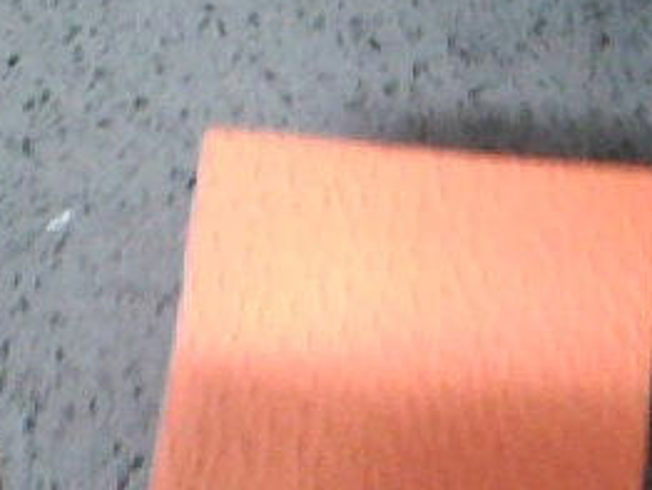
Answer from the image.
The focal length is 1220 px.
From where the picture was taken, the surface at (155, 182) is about 22.6 centimeters away.
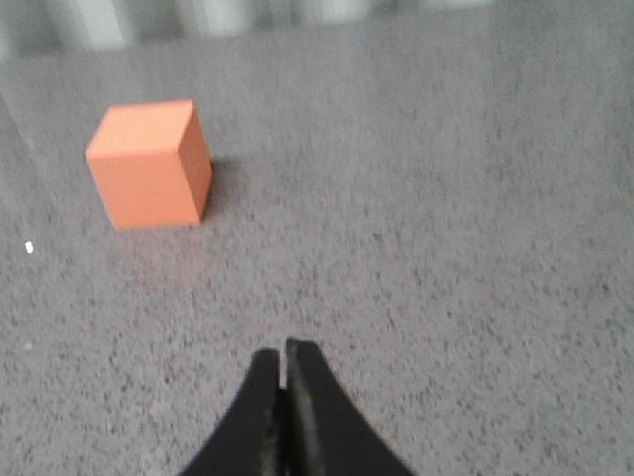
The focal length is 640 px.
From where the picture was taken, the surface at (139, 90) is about 58.6 centimeters away.
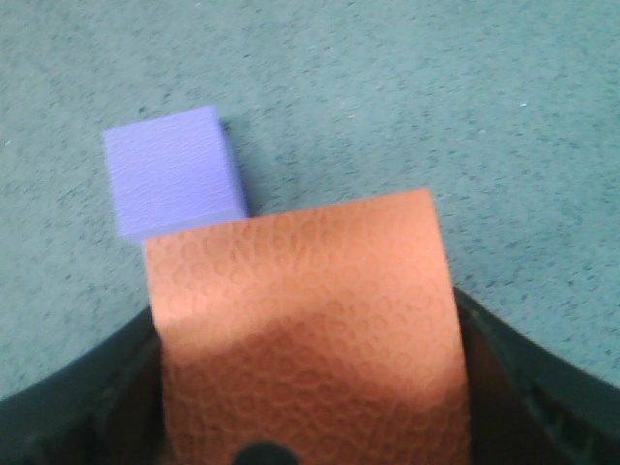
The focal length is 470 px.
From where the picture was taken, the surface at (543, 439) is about 7.1 centimeters away.
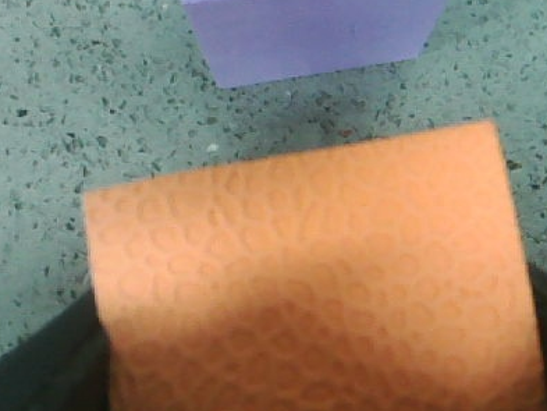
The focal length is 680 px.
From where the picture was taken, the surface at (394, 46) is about 18.2 centimeters away.
